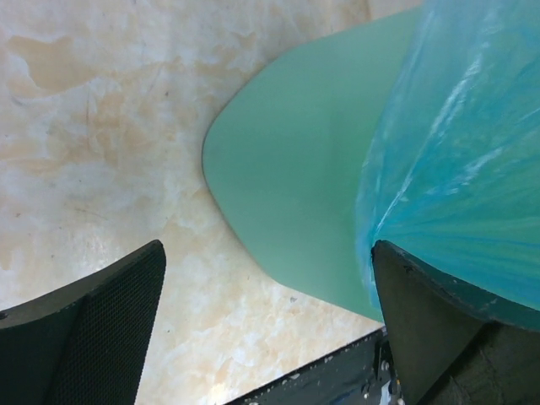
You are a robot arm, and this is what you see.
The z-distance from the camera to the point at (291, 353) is 37.4 cm.
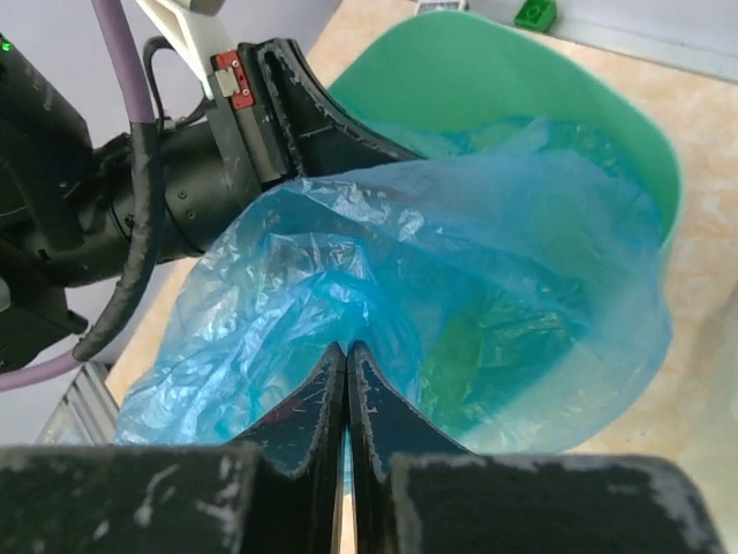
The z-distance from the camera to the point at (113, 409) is 73.0 cm.
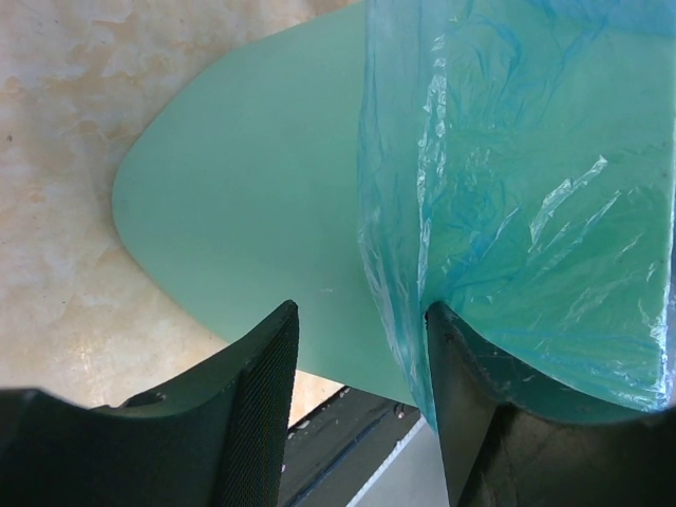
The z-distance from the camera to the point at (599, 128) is 11.7 cm.
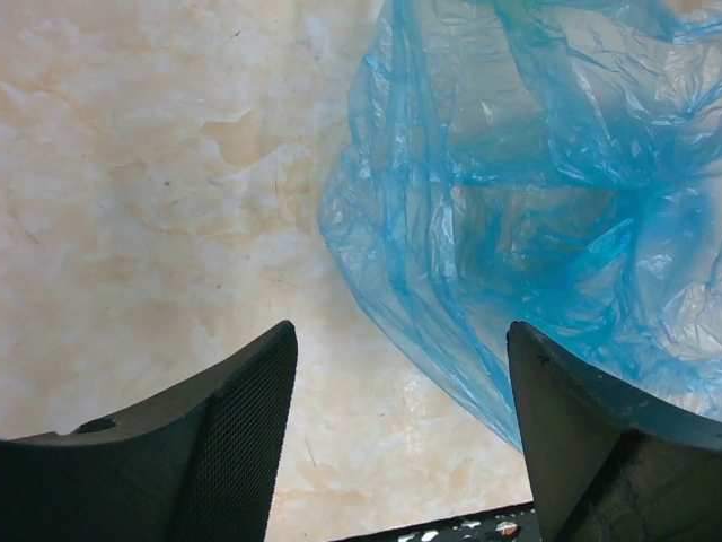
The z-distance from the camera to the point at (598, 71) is 27.8 cm.
